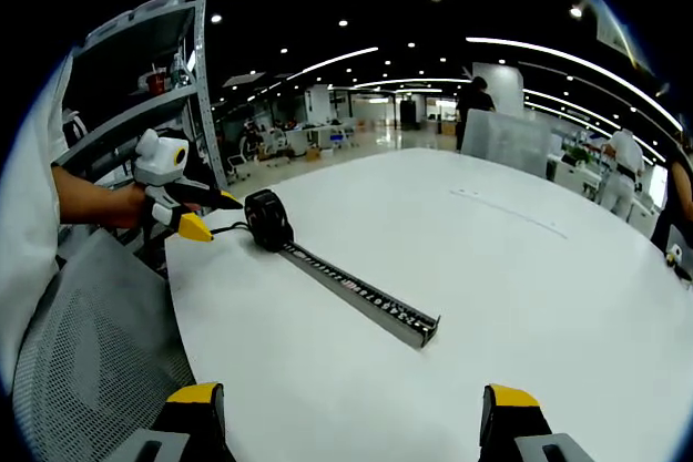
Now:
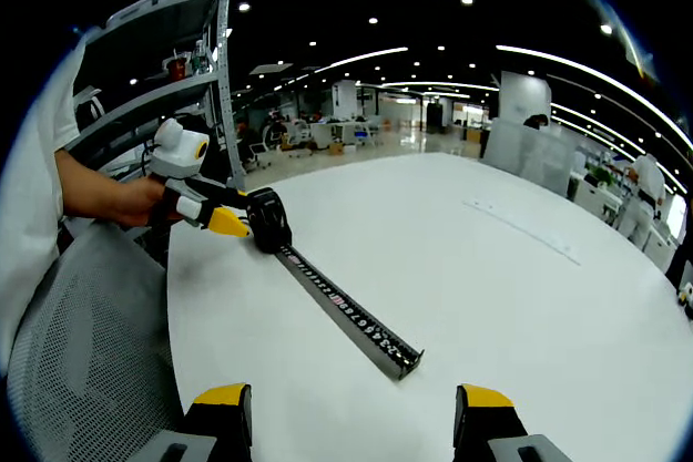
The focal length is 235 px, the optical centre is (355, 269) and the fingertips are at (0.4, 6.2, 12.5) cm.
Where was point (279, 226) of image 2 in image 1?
[280, 225]
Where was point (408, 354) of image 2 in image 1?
[426, 322]
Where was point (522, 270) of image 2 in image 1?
[515, 245]
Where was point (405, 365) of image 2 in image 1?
[425, 332]
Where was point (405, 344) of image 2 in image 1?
[421, 313]
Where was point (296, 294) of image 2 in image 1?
[307, 286]
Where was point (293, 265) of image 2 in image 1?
[299, 260]
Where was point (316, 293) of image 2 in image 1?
[327, 281]
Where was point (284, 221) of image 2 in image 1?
[285, 219]
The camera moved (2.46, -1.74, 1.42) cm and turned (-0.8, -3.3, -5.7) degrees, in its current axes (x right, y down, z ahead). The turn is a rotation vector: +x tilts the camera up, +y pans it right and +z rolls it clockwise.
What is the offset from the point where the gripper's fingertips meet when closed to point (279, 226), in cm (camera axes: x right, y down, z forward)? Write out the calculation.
Match in image 1: (280, 225)
Lens distortion: small
Corrected for the turn = (280, 225) rotated by (0.8, 3.3, 5.7) degrees = (299, 216)
Shift in x = 299 - 279 = 20 px
Pixels from centre = 299 - 355 = -56 px
Depth = (focal length * move right - pixels from centre * move ahead) / shift = (235 * 2.46 - (-56) * 1.42) / 20 = (578.1 - (-79.52)) / 20 = 657.62 / 20 = 32.9 cm
Right of the camera: about -11.0 cm
Down from the camera: about -6.3 cm
From the fingertips = (right, down, depth) - fingertips = (-11.0, -6.3, 32.9) - (0.4, 6.2, 12.5) = (-11.4, -12.5, 20.4) cm
Would the fingertips close on that exact spot? no
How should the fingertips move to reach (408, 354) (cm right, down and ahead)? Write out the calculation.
Match in image 1: (426, 322)
Lens distortion: small
Corrected for the turn = (426, 322) rotated by (0.8, 3.3, 5.7) degrees = (435, 327)
Shift in x = 435 - 408 = 27 px
Pixels from centre = 435 - 355 = 80 px
Depth = (focal length * move right - pixels from centre * move ahead) / shift = (235 * 2.46 - 80 * 1.42) / 27 = (578.1 - 113.6) / 27 = 464.5 / 27 = 17.2 cm
Right of the camera: about 4.2 cm
Down from the camera: about 6.6 cm
From the fingertips = (right, down, depth) - fingertips = (4.2, 6.6, 17.2) - (0.4, 6.2, 12.5) = (3.8, 0.4, 4.7) cm
Would the fingertips close on that exact spot? no
